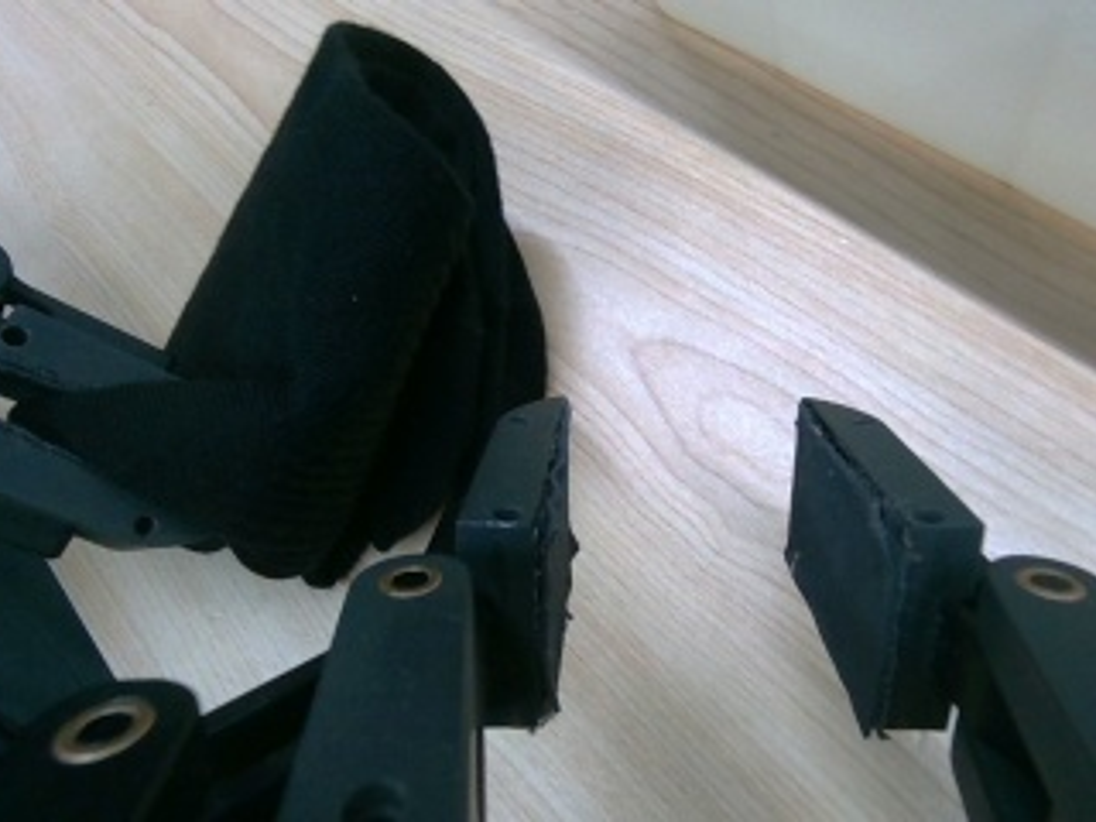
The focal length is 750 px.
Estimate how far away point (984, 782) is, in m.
0.061
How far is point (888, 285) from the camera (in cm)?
15.1
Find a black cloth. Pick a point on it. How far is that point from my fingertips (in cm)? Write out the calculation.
Where the fingertips would meet: pixel (677, 453), depth ≈ 11.2 cm
Black cloth: pixel (285, 429), depth ≈ 12.1 cm
Ahead = object depth − fingertip depth = 12.1 − 11.2 = 0.9 cm
Right of the fingertips ≈ -6.3 cm
Down from the fingertips ≈ -0.3 cm
Distance = √(ahead² + right² + down²) = √(0.9² + (-6.3)² + (-0.3)²) = 6.4 cm
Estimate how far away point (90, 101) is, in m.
0.237
